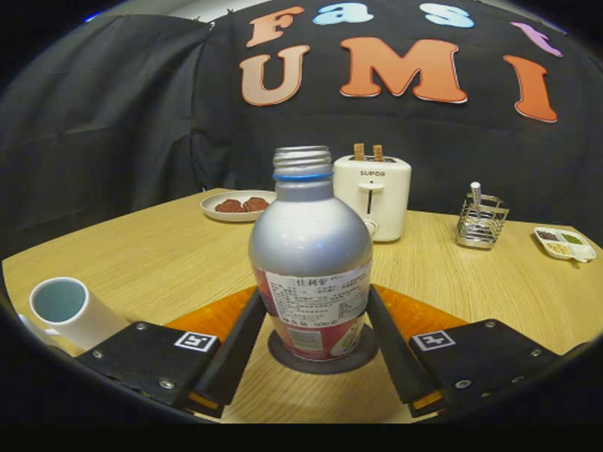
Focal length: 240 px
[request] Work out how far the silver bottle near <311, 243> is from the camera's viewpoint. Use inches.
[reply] Roughly 3.9 in from the viewpoint.
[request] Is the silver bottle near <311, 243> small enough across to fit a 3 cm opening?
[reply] no
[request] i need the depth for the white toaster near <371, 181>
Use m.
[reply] Roughly 0.372 m from the viewpoint.
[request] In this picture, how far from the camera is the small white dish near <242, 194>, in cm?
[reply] It's 72.1 cm away.
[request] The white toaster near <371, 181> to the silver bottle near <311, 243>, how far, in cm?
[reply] The distance is about 29.6 cm.
